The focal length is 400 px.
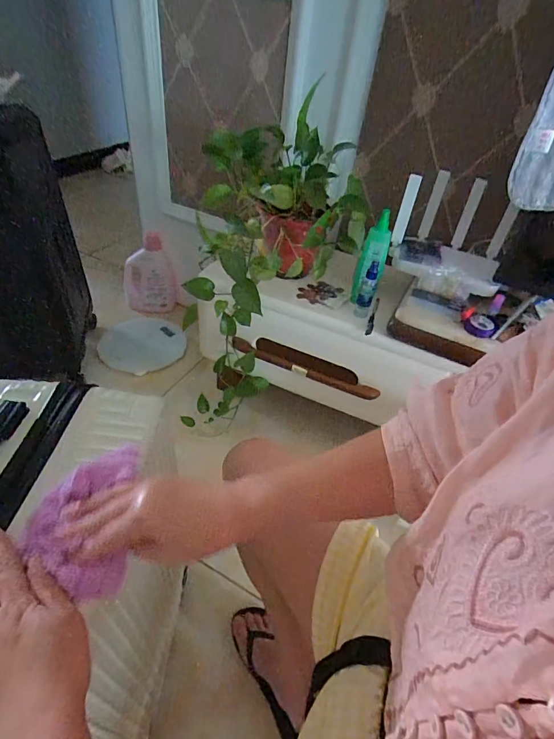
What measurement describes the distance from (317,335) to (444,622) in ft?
2.135

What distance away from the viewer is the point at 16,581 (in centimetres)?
30.0

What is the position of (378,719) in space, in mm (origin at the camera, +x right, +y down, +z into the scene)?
(85, 293, 332)

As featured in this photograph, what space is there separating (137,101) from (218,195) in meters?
0.607

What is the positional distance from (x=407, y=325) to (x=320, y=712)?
57.9 centimetres

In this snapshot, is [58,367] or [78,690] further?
[58,367]

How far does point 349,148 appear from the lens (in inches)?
29.56

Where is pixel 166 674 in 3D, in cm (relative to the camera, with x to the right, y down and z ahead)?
(-19.0, 52.6, 68.2)

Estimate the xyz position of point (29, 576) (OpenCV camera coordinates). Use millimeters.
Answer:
(-193, 161, 308)

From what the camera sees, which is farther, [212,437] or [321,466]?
[212,437]

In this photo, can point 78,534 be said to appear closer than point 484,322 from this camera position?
Yes

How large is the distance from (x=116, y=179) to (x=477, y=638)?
1786mm

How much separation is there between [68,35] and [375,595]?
4.704ft

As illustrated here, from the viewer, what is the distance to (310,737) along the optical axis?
14.16 inches

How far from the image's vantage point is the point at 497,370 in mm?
291

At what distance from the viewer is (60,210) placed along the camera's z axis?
98.8cm

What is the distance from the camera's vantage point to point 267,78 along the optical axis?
82.0 cm

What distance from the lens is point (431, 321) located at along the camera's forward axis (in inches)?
28.40

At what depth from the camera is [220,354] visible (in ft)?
3.313

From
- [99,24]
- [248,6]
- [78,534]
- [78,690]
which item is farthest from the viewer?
[99,24]

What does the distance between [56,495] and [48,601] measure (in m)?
0.090

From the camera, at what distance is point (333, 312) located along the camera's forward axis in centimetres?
82.2

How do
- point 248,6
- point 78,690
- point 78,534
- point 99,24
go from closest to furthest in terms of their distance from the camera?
point 78,690 < point 78,534 < point 248,6 < point 99,24
